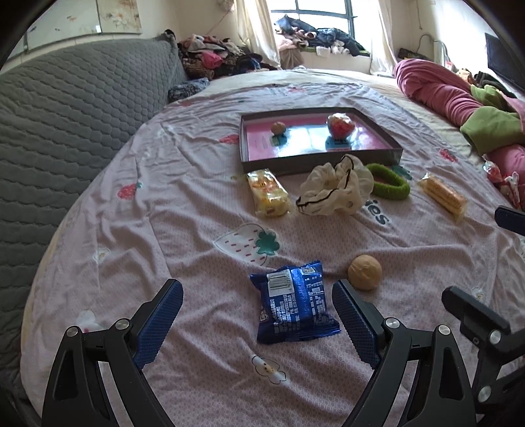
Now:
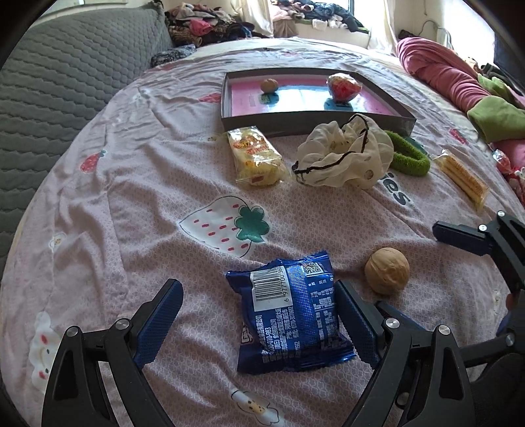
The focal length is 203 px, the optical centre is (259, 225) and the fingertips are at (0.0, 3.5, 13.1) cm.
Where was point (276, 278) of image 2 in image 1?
[283, 276]
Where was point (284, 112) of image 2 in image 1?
[290, 156]
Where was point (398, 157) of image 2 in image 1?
[381, 186]
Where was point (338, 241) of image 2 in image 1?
[329, 253]
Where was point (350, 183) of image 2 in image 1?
[339, 211]
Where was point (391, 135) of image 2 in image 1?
[378, 167]
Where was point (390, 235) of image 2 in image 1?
[369, 247]
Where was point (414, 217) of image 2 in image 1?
[391, 233]
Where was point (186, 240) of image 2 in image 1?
[221, 254]
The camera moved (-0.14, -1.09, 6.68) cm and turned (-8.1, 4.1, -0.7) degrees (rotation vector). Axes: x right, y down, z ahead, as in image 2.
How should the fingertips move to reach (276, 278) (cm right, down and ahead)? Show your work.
Match in image 1: (283, 276)
Lens distortion: small
Without the rotation = (283, 276) rotated by (8.1, -4.1, 0.7) degrees = (268, 246)
Disparity in y = 246 − 278 = -32 px
Pixels from centre = 246 − 225 = 21 px
Depth = (focal length × move down − pixels from centre × move ahead) ÷ disparity = (203 × (-1.09) − 21 × 6.68) ÷ (-32) = (-221.27 − 140.28) ÷ (-32) = -361.55 ÷ (-32) = 11.3 cm
Right of the camera = (x − centre x) × depth ÷ focal length = (276 − 259) × 11.3 ÷ 203 = 0.9 cm
Down from the camera = (y − centre y) × depth ÷ focal length = (278 − 225) × 11.3 ÷ 203 = 3.0 cm
Offset = (right, down, depth) − fingertips = (0.9, 3.0, 11.3) − (0.0, 3.5, 13.1) = (0.9, -0.5, -1.8) cm
Between the fingers? yes
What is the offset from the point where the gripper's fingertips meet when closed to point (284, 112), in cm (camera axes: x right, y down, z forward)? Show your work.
Match in image 1: (290, 156)
Lens distortion: too large to triangulate
Depth by eye ≈ 21.7 cm
Right of the camera ≈ 3.1 cm
Down from the camera ≈ -13.7 cm
Offset = (right, down, depth) − fingertips = (3.1, -13.7, 21.7) − (0.0, 3.5, 13.1) = (3.1, -17.2, 8.6) cm
Between the fingers? no
